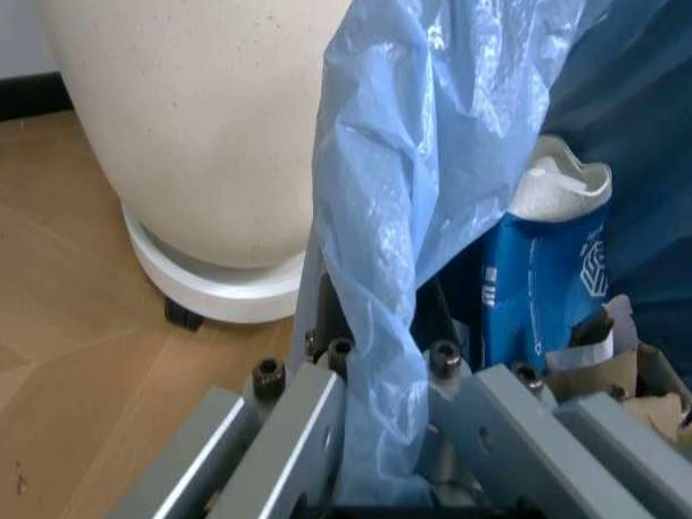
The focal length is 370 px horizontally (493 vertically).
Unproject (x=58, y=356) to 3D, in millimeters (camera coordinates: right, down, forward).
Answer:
(-412, 105, 517)

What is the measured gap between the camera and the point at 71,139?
718 mm

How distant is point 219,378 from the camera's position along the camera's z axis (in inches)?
20.99

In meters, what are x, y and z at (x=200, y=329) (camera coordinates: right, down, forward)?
(-0.225, 0.082, 0.566)

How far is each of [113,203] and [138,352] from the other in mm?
245

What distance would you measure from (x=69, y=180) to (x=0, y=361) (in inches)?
10.77

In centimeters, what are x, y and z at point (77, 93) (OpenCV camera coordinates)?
(-26.4, -12.2, 35.6)

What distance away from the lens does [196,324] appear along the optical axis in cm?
56.0

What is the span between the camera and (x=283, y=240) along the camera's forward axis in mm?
429

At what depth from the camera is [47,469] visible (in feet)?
1.48

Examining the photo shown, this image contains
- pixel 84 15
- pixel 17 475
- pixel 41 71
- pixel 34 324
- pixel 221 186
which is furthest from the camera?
pixel 41 71

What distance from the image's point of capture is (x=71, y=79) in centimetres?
34.7

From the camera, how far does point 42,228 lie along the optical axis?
61.4cm

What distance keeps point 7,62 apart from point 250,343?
627mm

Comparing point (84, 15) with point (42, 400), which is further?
point (42, 400)

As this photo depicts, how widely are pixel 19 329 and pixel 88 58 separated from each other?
39.6cm

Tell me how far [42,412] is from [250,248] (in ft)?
1.12

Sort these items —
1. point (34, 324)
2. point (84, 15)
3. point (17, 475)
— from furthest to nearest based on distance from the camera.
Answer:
point (34, 324) > point (17, 475) > point (84, 15)

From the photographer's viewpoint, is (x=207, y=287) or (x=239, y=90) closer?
(x=239, y=90)

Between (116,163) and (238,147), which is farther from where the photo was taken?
(116,163)

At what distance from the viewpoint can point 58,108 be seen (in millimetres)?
744

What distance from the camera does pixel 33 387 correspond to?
1.617 ft

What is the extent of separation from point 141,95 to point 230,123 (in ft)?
0.25
